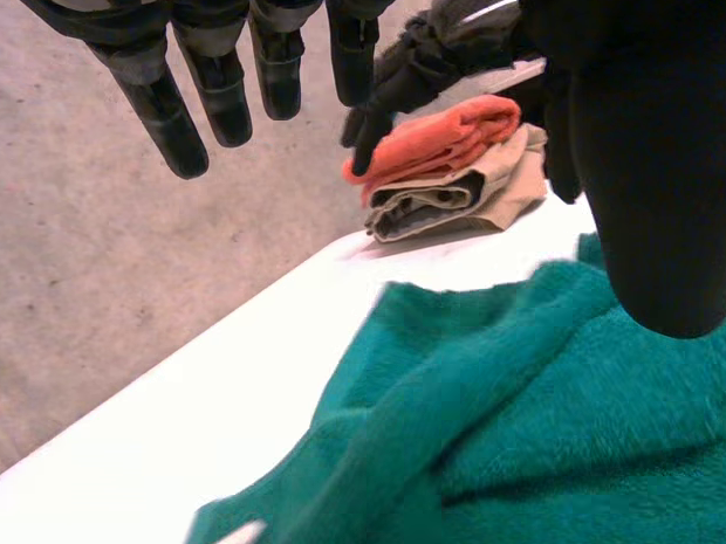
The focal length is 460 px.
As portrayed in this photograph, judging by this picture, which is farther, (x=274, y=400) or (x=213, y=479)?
(x=274, y=400)

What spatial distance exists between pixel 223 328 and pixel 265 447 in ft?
1.312

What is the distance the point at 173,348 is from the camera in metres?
0.696

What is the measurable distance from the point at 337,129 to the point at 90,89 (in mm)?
505

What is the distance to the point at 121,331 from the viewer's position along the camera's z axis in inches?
25.36

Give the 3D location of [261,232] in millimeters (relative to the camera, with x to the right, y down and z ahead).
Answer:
(-185, -73, 845)

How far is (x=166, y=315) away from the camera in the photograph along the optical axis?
696 millimetres

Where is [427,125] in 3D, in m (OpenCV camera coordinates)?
(0.079, -0.178, 0.557)

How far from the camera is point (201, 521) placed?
0.271m

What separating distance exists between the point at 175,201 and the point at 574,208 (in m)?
0.579

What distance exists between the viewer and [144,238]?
27.00 inches

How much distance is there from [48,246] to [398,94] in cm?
54.4

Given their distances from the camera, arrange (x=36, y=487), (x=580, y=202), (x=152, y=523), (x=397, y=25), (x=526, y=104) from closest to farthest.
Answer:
1. (x=152, y=523)
2. (x=36, y=487)
3. (x=580, y=202)
4. (x=397, y=25)
5. (x=526, y=104)

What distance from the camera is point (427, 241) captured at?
0.650 m

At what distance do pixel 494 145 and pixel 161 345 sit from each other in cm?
55.8

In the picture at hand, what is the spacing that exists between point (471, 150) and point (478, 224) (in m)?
0.099

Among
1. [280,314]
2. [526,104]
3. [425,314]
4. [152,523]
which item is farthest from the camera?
[526,104]

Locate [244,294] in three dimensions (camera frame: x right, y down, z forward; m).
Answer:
(-0.206, 0.039, 0.800)

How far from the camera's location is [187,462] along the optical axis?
358 mm

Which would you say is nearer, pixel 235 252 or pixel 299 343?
pixel 299 343

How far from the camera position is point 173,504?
0.314 metres

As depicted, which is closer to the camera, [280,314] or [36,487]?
[36,487]

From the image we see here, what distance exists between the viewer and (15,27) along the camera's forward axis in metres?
0.598
